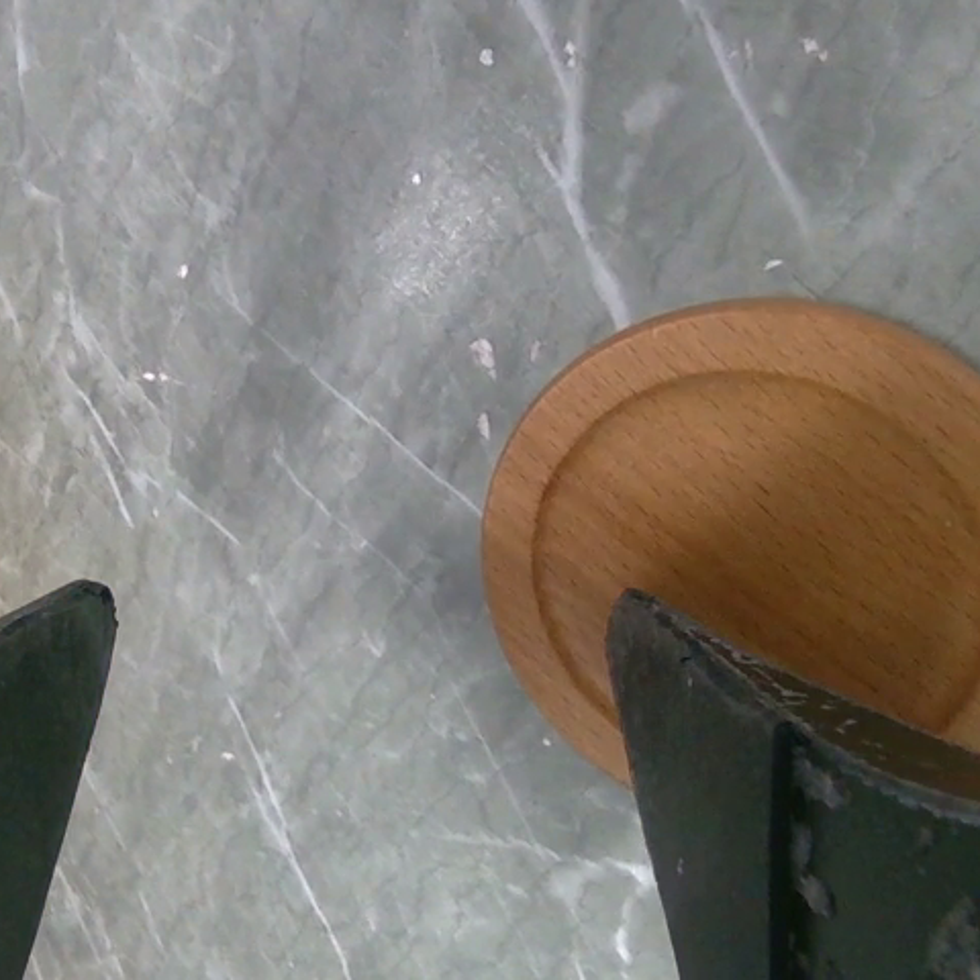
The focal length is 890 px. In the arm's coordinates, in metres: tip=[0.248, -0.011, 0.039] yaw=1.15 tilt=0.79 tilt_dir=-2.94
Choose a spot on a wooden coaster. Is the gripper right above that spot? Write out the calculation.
Wooden coaster: at (774, 468)
Where the gripper would land: (440, 548)
Offset right in the image ≈ 0.060 m
Offset up in the image ≈ 0.026 m
Image right, in the arm's axes = (cos(yaw), sin(yaw)) = (cos(1.15), sin(1.15)) = (0.408, 0.913)
Image up, in the arm's axes = (-sin(yaw), cos(yaw)) = (-0.913, 0.408)
Move = offset right × image right + offset up × image up = 0.060 × (0.408, 0.913) + 0.026 × (-0.913, 0.408) = (0.001, 0.065) m
Target = tip + move = (0.248, -0.011) + (0.001, 0.065) = (0.249, 0.054) m
Distance to move = √(0.001² + 0.065²) = 0.065 m
Lined up (within 0.02 m)? 0.065 ≥ 0.02, so no
